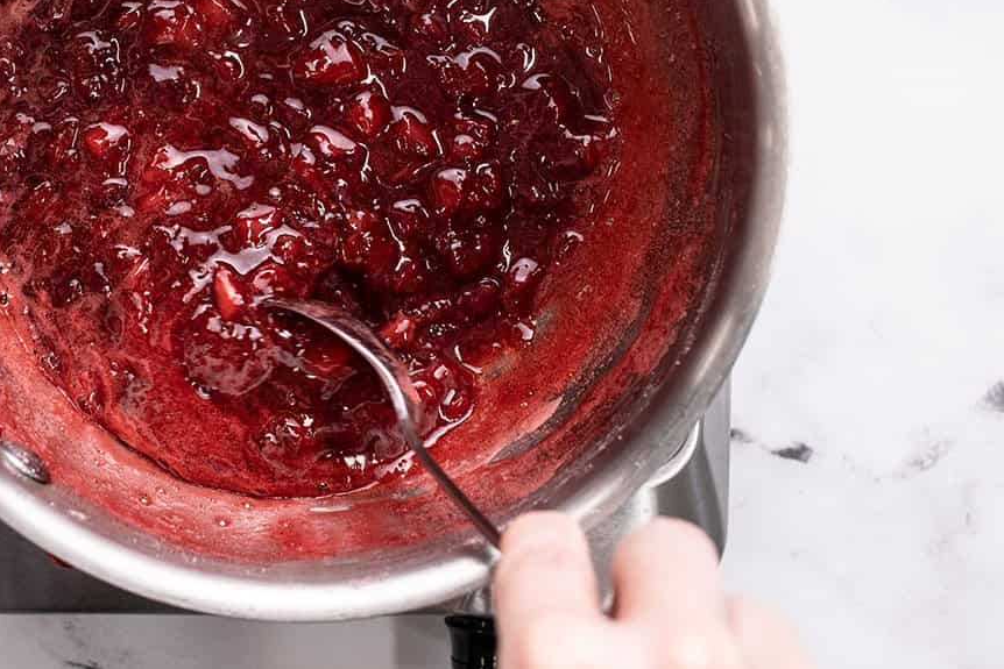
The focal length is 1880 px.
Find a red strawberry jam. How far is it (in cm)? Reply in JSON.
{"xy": [283, 139], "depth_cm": 44.8}
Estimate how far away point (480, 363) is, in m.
0.453
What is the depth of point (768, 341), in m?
0.519
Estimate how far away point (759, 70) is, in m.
0.396
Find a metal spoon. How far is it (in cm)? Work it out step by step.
Location: (395, 392)
Endpoints: (322, 304), (499, 546)
Span in the image = sqrt((499 - 322)^2 + (546 - 304)^2) = 300 px
Actual span: about 7.0 cm
Depth = focal length * actual span / span in the image = 1880 * 7.0 / 300 = 43.9 cm
